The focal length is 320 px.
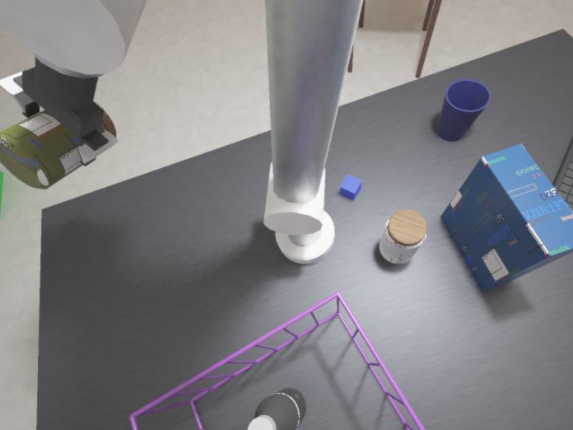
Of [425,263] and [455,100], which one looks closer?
[425,263]

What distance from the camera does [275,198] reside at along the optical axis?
0.481 meters

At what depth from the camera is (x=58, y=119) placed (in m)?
0.374

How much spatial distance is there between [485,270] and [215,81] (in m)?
1.911

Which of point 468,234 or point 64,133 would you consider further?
point 468,234

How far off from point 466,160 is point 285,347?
55.8 centimetres

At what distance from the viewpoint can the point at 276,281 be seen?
658 mm

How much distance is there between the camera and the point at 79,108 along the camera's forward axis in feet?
1.167

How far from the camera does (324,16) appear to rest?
0.706 ft

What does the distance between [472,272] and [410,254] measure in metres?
0.137

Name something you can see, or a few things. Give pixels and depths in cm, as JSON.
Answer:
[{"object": "bottle", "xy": [277, 418], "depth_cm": 38.6}, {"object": "cube", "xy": [351, 187], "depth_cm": 68.5}, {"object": "cup", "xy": [463, 100], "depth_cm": 70.0}]

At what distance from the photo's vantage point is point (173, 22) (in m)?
2.339

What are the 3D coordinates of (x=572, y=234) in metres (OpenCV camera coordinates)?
(0.368, 0.026, 0.404)

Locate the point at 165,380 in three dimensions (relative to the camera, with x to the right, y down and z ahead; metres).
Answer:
(-0.229, 0.318, 0.609)

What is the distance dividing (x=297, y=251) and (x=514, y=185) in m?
0.374

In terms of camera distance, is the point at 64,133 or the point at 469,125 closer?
the point at 64,133

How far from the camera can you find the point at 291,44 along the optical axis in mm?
237

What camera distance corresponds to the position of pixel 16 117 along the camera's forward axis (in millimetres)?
2161
